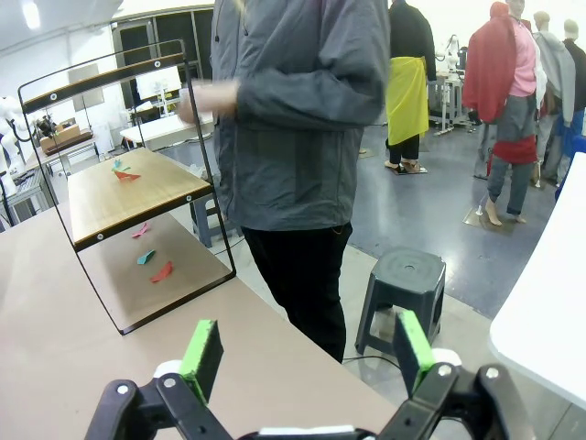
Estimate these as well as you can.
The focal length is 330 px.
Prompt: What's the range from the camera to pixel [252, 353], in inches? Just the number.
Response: 15.4

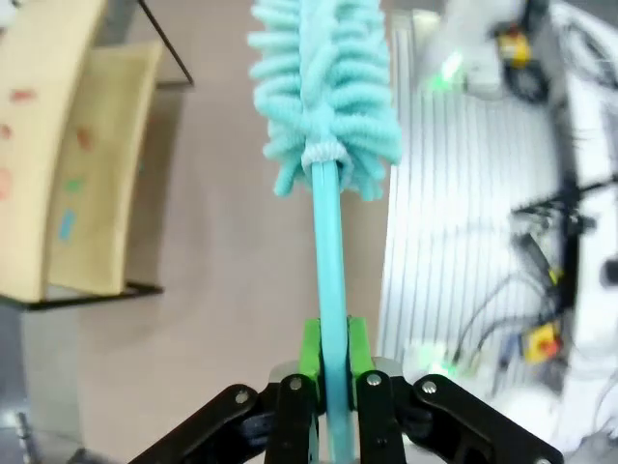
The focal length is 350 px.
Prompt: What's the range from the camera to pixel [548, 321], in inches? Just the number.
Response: 28.4

